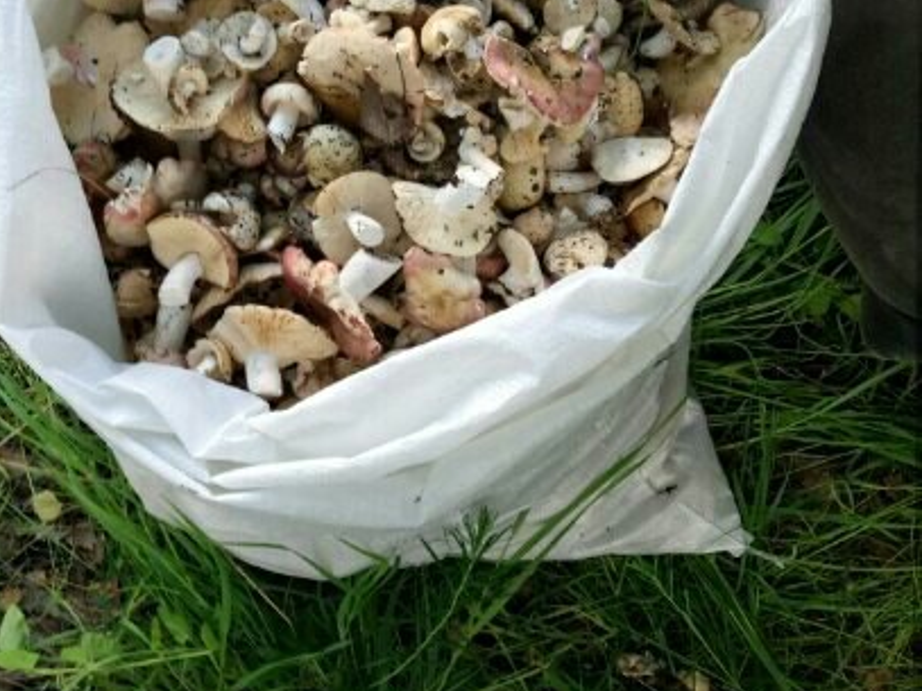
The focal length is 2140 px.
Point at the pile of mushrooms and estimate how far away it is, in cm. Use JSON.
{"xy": [379, 80], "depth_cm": 111.3}
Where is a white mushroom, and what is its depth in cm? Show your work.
Location: (184, 273)
Opposite edges: (166, 354), (198, 220)
Size in pixels = sqrt((198 - 166)**2 + (354 - 220)**2) = 138 px
Actual size ~ 7.2 cm
Distance = focal length * actual size / size in pixels = 2140 * 7.2 / 138 = 111.7 cm
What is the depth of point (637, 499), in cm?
122.7
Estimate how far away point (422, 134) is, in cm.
112.7
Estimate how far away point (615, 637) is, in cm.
126.9
